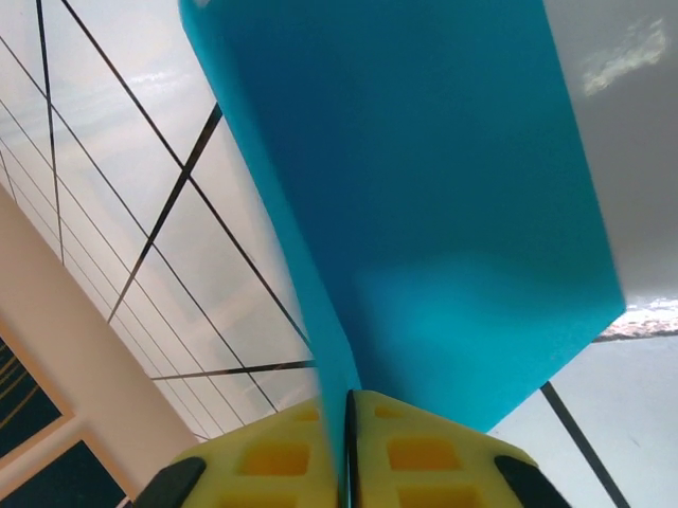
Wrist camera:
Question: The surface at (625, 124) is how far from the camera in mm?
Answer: 65

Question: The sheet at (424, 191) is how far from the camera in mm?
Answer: 96

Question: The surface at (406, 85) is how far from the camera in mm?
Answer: 86

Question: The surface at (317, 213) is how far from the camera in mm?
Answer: 125

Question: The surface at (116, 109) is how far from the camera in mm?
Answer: 188

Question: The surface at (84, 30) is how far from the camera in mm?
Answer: 168

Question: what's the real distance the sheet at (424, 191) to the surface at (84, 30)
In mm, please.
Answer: 162

